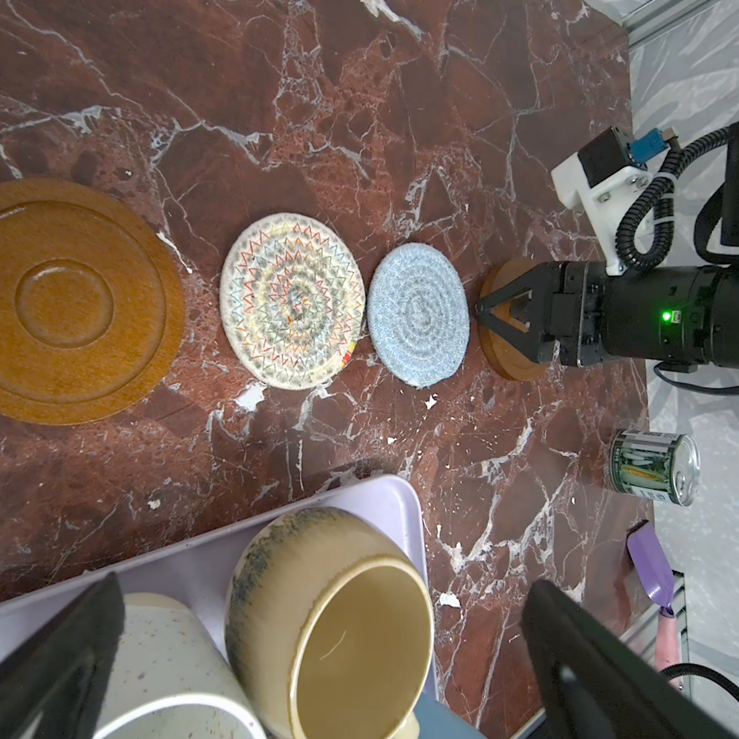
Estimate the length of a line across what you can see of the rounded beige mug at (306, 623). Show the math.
Physical span ≈ 10.5 cm
Edges: (225, 623), (433, 623)
Span in pixels = 433 − 225 = 208 px
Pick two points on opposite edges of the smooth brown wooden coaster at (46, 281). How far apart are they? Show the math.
Physical span ≈ 10.7 cm
Edges: (0, 412), (97, 192)
Span in pixels = √((97 − 0)² + (412 − 192)²) = 240 px
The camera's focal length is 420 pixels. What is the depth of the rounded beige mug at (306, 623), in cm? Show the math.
Distance from the camera = focal length × physical span ÷ span in pixels = 420 × 10.5 ÷ 208 = 21.2 cm
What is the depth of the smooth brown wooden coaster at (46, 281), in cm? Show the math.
Distance from the camera = focal length × physical span ÷ span in pixels = 420 × 10.7 ÷ 240 = 18.7 cm
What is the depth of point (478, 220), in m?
0.38
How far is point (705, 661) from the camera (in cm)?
59.4
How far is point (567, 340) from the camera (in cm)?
28.3
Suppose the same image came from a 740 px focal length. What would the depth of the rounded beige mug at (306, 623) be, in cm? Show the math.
Distance from the camera = focal length × physical span ÷ span in pixels = 740 × 10.5 ÷ 208 = 37.4 cm
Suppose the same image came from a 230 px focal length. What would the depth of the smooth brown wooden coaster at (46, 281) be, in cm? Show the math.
Distance from the camera = focal length × physical span ÷ span in pixels = 230 × 10.7 ÷ 240 = 10.3 cm
